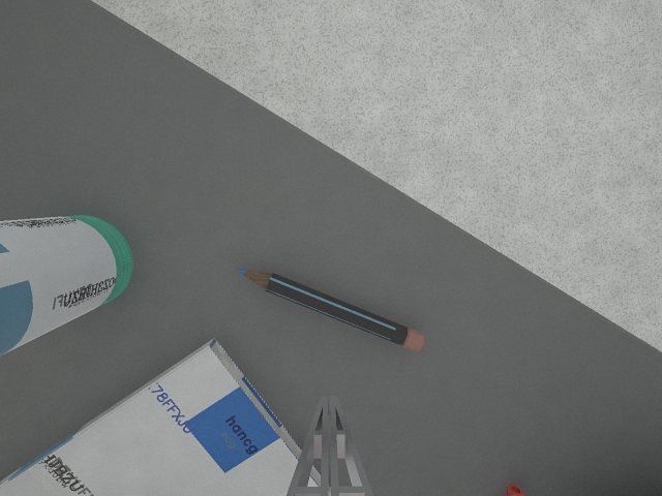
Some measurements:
The spot at pixel <194, 266> vs the spot at pixel <612, 255>: is the first one farther from the camera?
No
The spot at pixel <150, 166> vs the spot at pixel <599, 112>: is the first one farther from the camera?
No
The spot at pixel <632, 231> vs the spot at pixel <262, 190>: is the first one farther from the camera?
Yes
